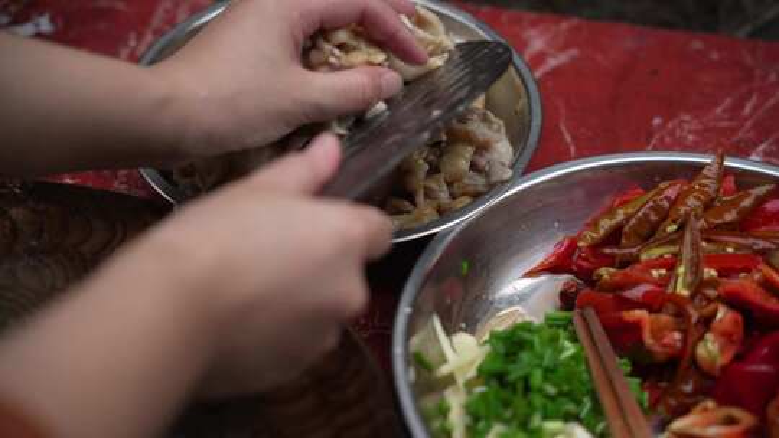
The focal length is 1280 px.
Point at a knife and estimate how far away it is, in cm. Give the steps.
Position in the image: (416, 115)
Edges: (322, 193), (504, 43)
Size in the image = sqrt((504 - 322)^2 + (193 - 43)^2) = 236 px
True size ≈ 12.9 cm
Depth = focal length * true size / size in the image = 1280 * 12.9 / 236 = 70.0 cm
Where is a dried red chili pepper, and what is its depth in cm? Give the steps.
Position in the image: (696, 196)
Edges: (662, 235), (723, 154)
Size in the image = sqrt((723 - 662)^2 + (235 - 154)^2) = 101 px
True size ≈ 6.0 cm
Depth = focal length * true size / size in the image = 1280 * 6.0 / 101 = 76.0 cm
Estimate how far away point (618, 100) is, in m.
0.940
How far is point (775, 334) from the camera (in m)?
0.692
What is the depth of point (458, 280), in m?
0.748
